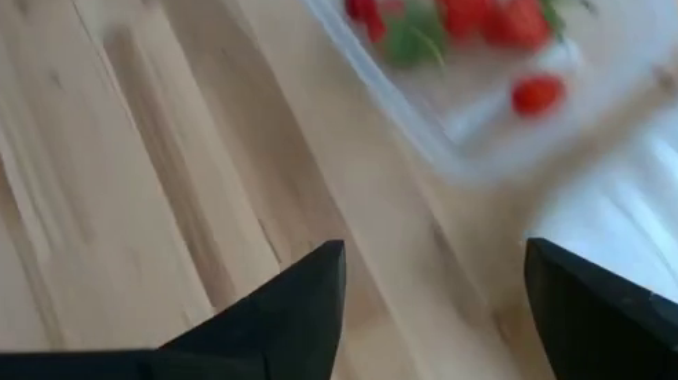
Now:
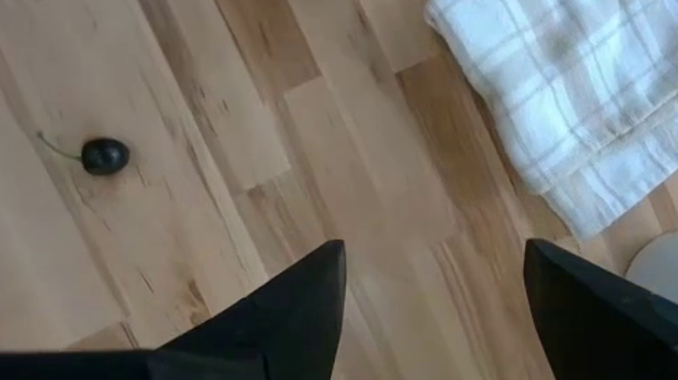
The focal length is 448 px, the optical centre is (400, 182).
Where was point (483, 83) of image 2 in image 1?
hidden
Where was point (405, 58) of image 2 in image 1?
[500, 288]
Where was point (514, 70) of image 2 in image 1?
hidden
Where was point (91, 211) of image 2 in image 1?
out of view
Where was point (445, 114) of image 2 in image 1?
hidden
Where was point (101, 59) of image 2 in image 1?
[144, 309]
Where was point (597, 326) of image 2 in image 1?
on the gripper
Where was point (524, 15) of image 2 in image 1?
[675, 244]
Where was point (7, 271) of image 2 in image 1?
out of view
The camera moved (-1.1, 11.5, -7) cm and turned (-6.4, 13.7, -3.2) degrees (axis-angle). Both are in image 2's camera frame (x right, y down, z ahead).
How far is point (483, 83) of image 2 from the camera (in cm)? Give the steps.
In image 1: hidden, so can't triangulate
Estimated depth ≈ 27.8 cm
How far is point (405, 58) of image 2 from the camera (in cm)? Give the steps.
In image 1: (500, 288)
Lens distortion: small
Without the rotation = (500, 288) rotated by (6.4, -13.7, 3.2) degrees = (386, 237)
Disparity in y = 237 - 58 = 179 px
Pixels from centre = 237 - 182 = 55 px
Depth = (focal length · move down - pixels from centre · move ahead) / disparity = (448 · 11.5 - 55 · (-7)) / 179 = (5152 - (-385)) / 179 = 5537 / 179 = 30.9 cm
